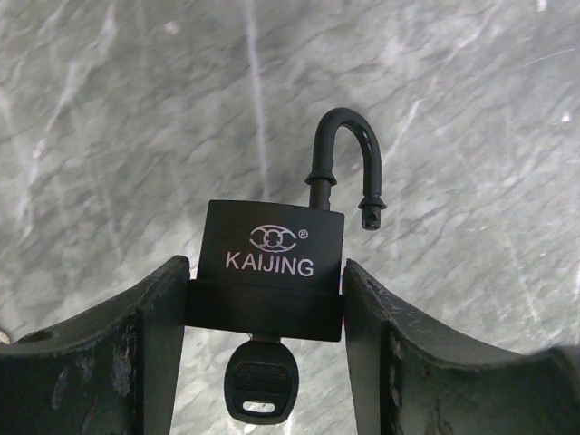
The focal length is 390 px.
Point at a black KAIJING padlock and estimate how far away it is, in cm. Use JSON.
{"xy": [263, 292], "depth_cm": 13.3}
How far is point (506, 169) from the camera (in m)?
0.229
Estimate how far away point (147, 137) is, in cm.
17.6
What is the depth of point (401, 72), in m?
0.196
